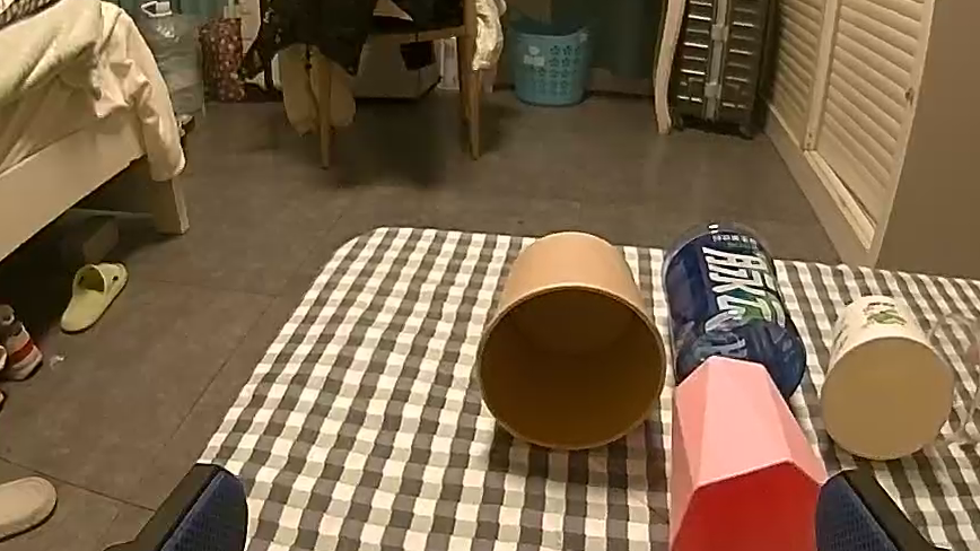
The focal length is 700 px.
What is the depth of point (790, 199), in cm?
194.7
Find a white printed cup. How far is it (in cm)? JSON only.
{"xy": [884, 377], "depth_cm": 30.9}
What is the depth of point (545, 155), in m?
2.152
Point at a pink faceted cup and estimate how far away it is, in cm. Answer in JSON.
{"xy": [741, 484], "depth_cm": 23.7}
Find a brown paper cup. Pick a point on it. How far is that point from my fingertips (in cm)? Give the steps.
Where the fingertips would meet: pixel (528, 456), depth ≈ 13.1 cm
Brown paper cup: pixel (568, 355), depth ≈ 37.7 cm
Ahead = object depth - fingertip depth = 37.7 - 13.1 = 24.6 cm
Right of the fingertips ≈ 2.2 cm
Down from the fingertips ≈ 0.9 cm
Total distance = √(ahead² + right² + down²) = √(24.6² + 2.2² + 0.9²) = 24.7 cm
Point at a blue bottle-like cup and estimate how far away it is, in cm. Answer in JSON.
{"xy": [729, 304], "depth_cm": 33.1}
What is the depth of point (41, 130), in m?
1.050
